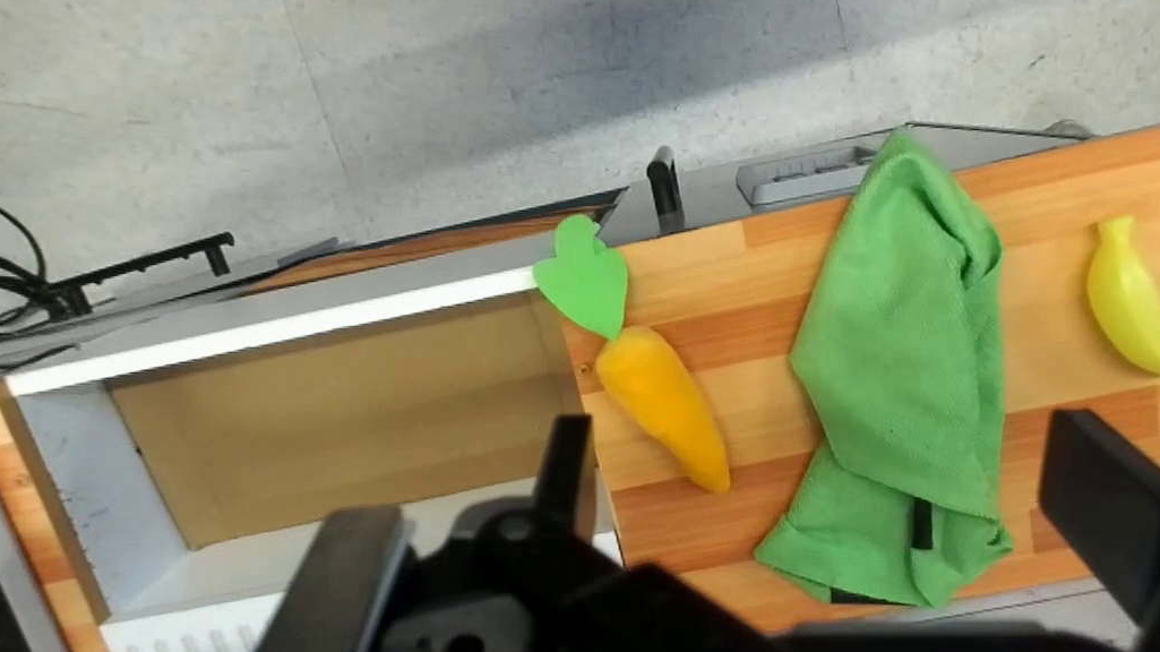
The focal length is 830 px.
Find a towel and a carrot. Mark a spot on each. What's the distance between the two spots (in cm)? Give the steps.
Towel: pixel (911, 371), depth ≈ 44.4 cm
Carrot: pixel (668, 404), depth ≈ 44.2 cm
Offset in the image plane ≈ 13.1 cm
Depth offset = 44.4 − 44.2 = 0.2 cm
Straight-line distance = √(offset in the image plane² + depth offset²) = √(13.1² + 0.2²) = 13.1 cm
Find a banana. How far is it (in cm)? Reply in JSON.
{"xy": [1136, 310], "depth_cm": 42.3}
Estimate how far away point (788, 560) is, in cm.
48.5
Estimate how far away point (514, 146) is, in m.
1.048
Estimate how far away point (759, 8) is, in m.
0.985
